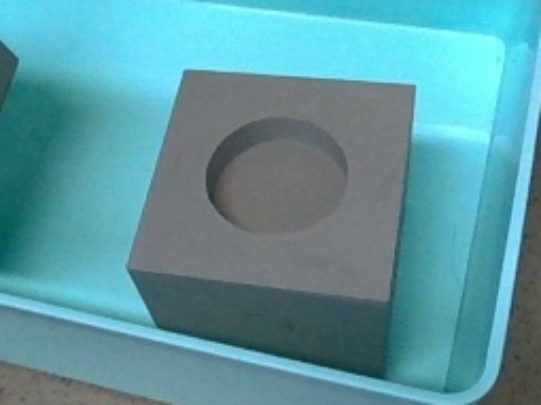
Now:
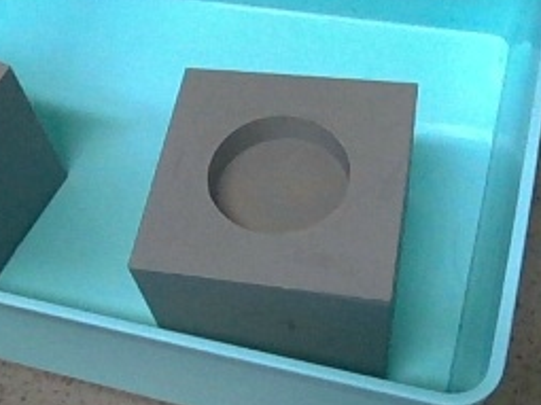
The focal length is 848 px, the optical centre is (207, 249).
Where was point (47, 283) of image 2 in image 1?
[46, 283]
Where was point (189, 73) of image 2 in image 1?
[188, 74]
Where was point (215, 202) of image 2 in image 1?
[213, 203]
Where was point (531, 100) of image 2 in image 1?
[528, 101]
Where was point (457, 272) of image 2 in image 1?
[455, 272]
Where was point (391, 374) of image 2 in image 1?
[388, 374]
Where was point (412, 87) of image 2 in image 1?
[410, 89]
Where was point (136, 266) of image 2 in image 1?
[135, 266]
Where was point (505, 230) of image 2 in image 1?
[502, 230]
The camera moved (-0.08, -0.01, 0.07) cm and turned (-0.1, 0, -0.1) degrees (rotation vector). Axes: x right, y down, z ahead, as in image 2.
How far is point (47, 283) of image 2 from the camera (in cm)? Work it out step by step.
Same point in image 1: (46, 283)
Lens distortion: small
Corrected for the turn = (46, 283) rotated by (0.1, 0, 0.1) degrees = (46, 281)
Disparity in y = 281 − 283 = -2 px, too small to triangulate
Depth by eye ≈ 38.6 cm
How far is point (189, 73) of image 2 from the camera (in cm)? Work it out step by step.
Same point in image 1: (188, 74)
Lens distortion: small
Corrected for the turn = (188, 74) rotated by (0.1, 0, 0.1) degrees = (188, 72)
Disparity in x = 188 − 189 = -1 px, too small to triangulate
Depth by eye ≈ 32.9 cm
